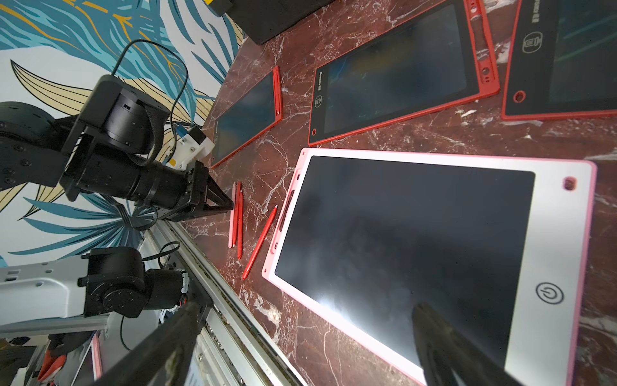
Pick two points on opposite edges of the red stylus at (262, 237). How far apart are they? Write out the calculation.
Physical size ≈ 11.8 cm
Edge pixels: (243, 279), (277, 205)
Size in the image = √((277 − 243)² + (279 − 205)²) = 81 px
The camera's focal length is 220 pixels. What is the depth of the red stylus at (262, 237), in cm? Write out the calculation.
Distance from the camera = focal length × physical size ÷ size in the image = 220 × 11.8 ÷ 81 = 32.0 cm
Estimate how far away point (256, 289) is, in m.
0.313
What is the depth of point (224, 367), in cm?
30.2
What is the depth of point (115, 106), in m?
0.232
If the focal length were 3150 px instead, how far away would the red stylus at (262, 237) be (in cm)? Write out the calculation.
Distance from the camera = focal length × physical size ÷ size in the image = 3150 × 11.8 ÷ 81 = 458.9 cm
